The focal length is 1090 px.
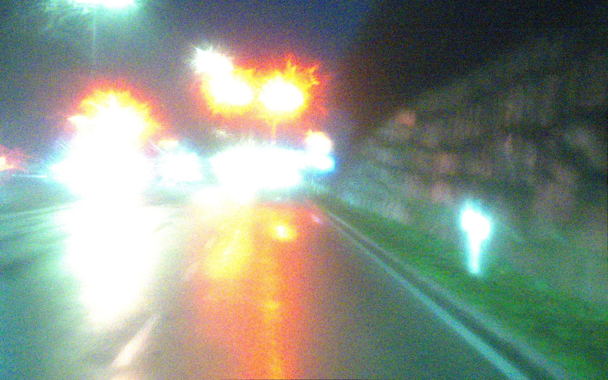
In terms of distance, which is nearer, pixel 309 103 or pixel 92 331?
pixel 92 331

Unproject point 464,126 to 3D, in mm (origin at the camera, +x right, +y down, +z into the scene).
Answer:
(2990, -1094, 19989)

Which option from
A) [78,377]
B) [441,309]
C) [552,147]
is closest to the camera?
[78,377]

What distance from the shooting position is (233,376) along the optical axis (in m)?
8.22

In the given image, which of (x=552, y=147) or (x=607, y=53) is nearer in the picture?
(x=607, y=53)

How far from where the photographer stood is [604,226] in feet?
35.0

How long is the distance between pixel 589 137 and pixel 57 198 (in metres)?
19.9

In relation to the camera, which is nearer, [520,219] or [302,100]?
[520,219]

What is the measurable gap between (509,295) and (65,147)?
1875 centimetres

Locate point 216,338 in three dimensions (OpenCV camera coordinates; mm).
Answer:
(-782, 1388, 9958)

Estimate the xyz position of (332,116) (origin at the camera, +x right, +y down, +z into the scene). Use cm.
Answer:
(196, -442, 6918)

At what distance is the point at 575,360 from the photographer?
8324 millimetres

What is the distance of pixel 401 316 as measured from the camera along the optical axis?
459 inches

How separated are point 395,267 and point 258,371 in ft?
29.4

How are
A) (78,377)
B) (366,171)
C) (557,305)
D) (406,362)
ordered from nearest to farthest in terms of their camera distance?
(78,377) → (406,362) → (557,305) → (366,171)

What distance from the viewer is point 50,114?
95.4 ft

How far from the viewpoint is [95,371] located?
8.24m

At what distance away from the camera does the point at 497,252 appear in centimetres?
1409

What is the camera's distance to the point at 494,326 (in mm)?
10602

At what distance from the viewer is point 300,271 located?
653 inches

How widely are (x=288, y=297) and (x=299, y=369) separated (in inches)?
181

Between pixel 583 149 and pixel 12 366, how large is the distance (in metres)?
6.53

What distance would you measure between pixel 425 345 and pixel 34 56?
839 inches
